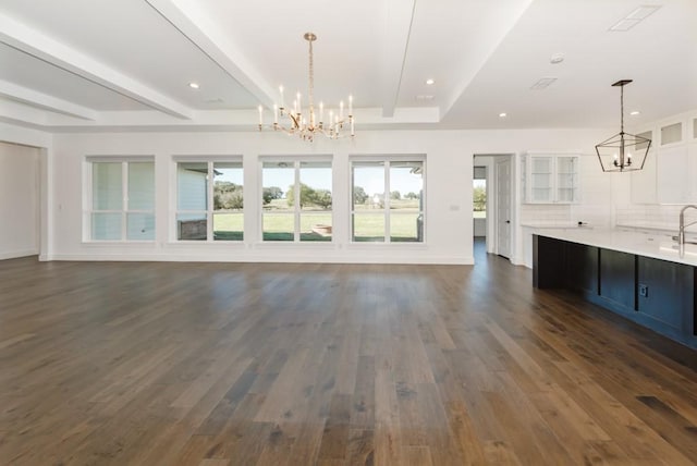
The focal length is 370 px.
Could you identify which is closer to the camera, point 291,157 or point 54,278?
point 54,278

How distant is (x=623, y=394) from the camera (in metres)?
2.26

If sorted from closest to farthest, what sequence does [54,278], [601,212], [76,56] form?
[76,56] < [54,278] < [601,212]

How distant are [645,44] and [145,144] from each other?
8.55 meters

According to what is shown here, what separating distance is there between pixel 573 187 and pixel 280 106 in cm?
589

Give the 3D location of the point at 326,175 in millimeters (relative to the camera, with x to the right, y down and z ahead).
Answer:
(-492, -1260, 8094)

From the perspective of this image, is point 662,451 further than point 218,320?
No

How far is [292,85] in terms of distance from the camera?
18.7 ft

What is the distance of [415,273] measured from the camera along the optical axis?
657 cm

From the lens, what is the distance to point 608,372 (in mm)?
2564

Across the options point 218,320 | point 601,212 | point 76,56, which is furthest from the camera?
point 601,212

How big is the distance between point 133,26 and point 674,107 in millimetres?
7668

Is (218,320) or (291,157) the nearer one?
(218,320)

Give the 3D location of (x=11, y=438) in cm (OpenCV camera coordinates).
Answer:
(-170, 104, 185)

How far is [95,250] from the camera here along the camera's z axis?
809 centimetres

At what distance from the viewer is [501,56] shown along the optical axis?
3.92m

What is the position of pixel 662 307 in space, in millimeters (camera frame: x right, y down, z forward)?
(2695, 640, 3150)

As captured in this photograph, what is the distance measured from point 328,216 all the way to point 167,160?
3693mm

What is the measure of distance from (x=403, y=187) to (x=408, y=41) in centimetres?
421

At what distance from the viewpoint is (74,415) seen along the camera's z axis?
2062 millimetres

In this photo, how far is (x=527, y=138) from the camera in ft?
24.6

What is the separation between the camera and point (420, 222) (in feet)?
26.3

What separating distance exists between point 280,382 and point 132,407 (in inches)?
34.0
